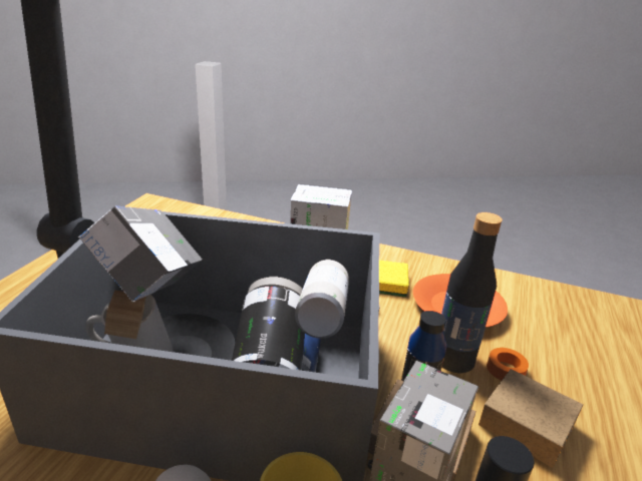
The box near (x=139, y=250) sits 53 centimeters from the camera.
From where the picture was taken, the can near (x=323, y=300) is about 52 centimeters away.
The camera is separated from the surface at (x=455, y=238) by 271 centimeters.
